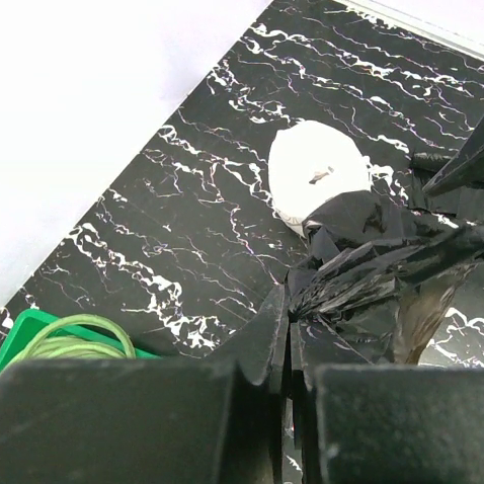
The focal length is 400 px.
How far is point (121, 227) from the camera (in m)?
0.605
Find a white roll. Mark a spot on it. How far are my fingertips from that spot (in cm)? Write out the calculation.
Where the fingertips would meet: pixel (289, 296), depth ≈ 14.9 cm
White roll: pixel (316, 164), depth ≈ 49.8 cm
Ahead = object depth - fingertip depth = 49.8 - 14.9 = 34.9 cm
Right of the fingertips ≈ 3.0 cm
Down from the fingertips ≈ -12.0 cm
Straight-line distance = √(ahead² + right² + down²) = √(34.9² + 3.0² + (-12.0)²) = 37.0 cm
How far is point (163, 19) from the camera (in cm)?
55.7
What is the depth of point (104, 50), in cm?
50.8
